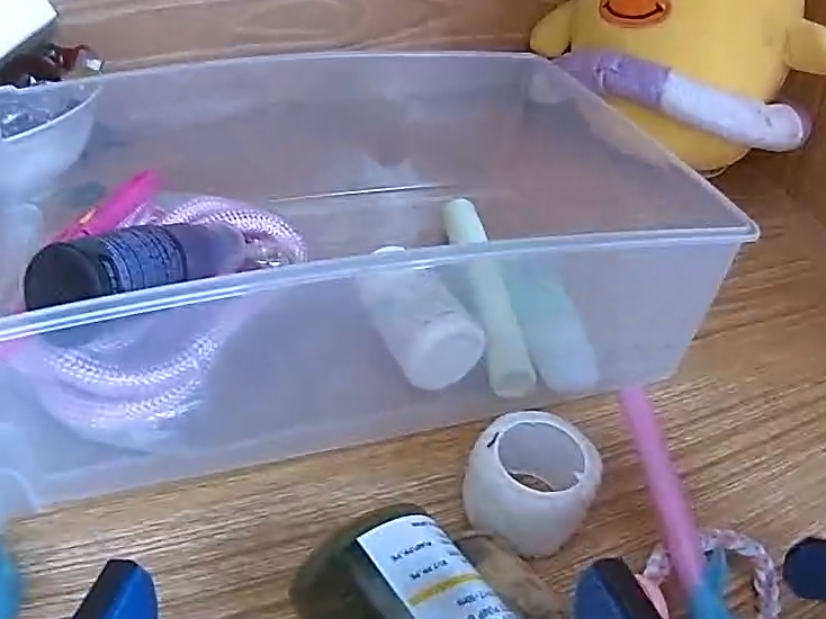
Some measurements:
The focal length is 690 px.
If the camera moved only as far as the yellow plush chick is away, would it still fall short of the white tape roll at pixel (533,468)?
no
If the white tape roll and the yellow plush chick swapped places, would the white tape roll look smaller to the camera afterward?
yes
Listing the white tape roll and the yellow plush chick by position from left to right, someone accidentally reversed the order. Which ended up last, the yellow plush chick or the white tape roll?
the white tape roll
After swapping the white tape roll with the yellow plush chick, is the yellow plush chick on the right or left side of the white tape roll, as seen by the camera?
left
